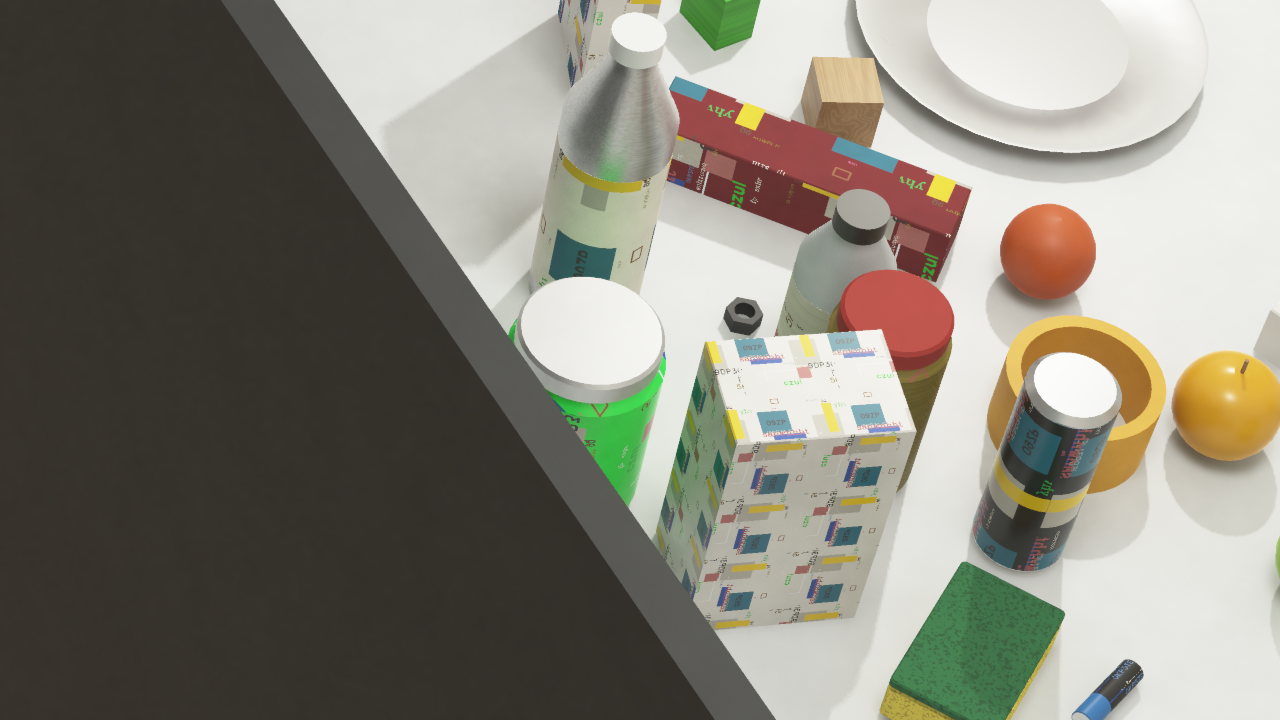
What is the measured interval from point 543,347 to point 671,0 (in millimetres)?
438

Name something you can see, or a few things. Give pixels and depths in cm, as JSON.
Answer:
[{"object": "block", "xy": [843, 98], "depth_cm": 218.6}, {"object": "nut", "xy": [744, 309], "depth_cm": 210.7}]

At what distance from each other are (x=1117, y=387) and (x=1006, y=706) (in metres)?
0.181

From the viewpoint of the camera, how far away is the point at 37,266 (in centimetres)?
177.0

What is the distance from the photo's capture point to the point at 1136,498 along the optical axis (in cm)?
206.5

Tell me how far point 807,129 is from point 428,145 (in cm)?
22.6

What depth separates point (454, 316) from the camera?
1367 mm

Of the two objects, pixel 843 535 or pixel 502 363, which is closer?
pixel 502 363

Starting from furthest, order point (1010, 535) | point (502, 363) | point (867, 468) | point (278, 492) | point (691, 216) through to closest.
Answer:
1. point (691, 216)
2. point (1010, 535)
3. point (867, 468)
4. point (278, 492)
5. point (502, 363)

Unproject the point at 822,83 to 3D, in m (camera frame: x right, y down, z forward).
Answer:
(0.110, -0.167, 2.192)

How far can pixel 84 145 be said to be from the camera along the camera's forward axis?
5.430 feet

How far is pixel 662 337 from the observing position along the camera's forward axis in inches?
75.64

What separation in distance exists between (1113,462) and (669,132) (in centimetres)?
31.6

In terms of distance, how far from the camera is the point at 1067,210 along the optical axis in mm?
2131

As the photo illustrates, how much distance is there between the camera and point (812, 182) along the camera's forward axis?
2132 millimetres

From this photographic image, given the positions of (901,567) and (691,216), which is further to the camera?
(691,216)

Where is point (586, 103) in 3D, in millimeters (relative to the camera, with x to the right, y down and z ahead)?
(-29, -140, 1974)

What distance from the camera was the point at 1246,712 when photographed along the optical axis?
77.83 inches
